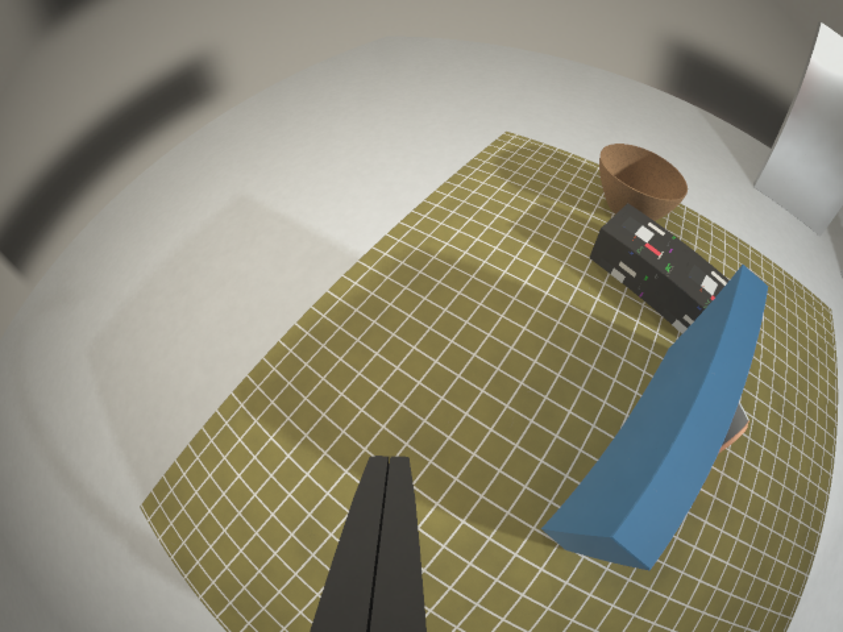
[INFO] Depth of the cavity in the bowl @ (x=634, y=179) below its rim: 0.070 m
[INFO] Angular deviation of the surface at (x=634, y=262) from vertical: 1 degree
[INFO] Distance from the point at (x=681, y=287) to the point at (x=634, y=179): 0.254 m
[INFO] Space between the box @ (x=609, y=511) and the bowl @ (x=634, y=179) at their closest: 0.176 m
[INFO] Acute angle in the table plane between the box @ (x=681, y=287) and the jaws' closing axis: 51 degrees
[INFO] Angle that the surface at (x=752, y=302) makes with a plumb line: 90 degrees
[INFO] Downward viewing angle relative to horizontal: 57 degrees
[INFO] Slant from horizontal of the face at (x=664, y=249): 0 degrees
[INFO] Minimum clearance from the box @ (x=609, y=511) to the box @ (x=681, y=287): 0.030 m
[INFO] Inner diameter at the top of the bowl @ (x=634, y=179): 0.138 m
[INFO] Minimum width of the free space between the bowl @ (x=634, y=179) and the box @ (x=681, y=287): 0.010 m
